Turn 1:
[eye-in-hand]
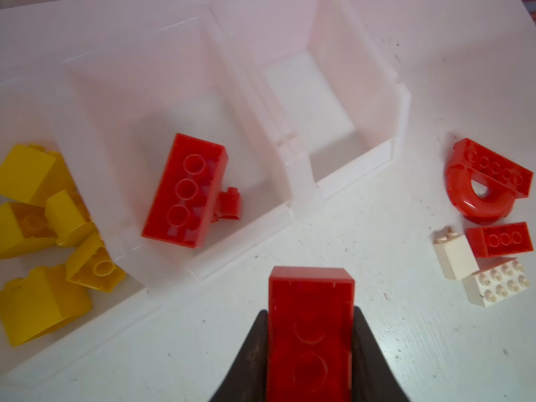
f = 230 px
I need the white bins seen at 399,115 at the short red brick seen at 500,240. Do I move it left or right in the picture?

right

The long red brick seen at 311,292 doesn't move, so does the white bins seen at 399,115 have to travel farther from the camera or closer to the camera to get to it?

closer

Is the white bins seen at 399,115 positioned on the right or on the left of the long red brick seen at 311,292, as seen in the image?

right

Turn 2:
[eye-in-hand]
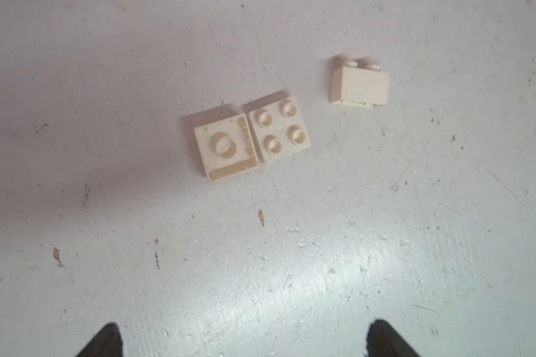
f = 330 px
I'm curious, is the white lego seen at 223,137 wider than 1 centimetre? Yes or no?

Yes

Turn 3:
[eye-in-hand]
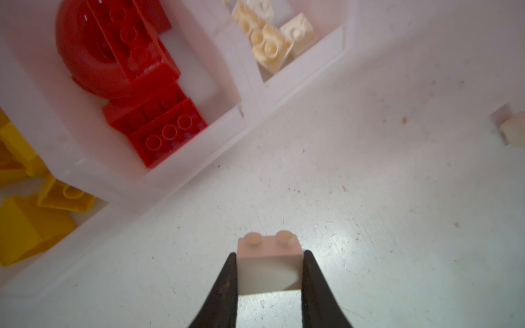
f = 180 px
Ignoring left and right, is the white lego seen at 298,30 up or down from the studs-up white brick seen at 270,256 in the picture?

up

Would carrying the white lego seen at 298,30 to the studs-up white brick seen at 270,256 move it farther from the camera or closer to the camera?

closer

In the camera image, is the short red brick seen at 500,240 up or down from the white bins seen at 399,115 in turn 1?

down

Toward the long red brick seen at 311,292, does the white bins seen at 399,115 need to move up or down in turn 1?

down

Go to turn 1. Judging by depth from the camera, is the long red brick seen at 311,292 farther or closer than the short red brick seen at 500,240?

closer

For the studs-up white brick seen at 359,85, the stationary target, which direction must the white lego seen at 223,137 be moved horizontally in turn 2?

right

